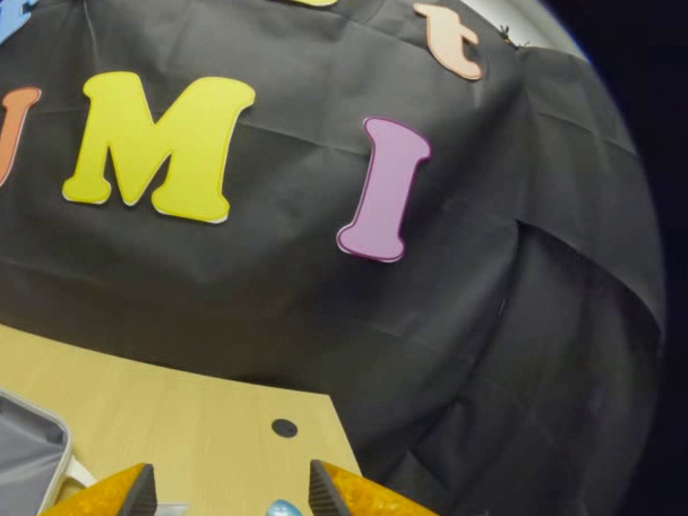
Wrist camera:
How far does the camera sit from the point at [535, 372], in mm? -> The camera is 856 millimetres from the point at [535, 372].
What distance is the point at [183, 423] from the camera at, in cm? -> Roughly 54.4 centimetres.
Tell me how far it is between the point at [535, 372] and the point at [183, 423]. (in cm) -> Straight line: 86.6 centimetres.
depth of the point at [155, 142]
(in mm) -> 602 millimetres from the camera.
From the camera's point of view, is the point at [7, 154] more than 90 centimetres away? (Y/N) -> N
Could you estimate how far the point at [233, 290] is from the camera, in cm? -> I'd estimate 69.0 centimetres.
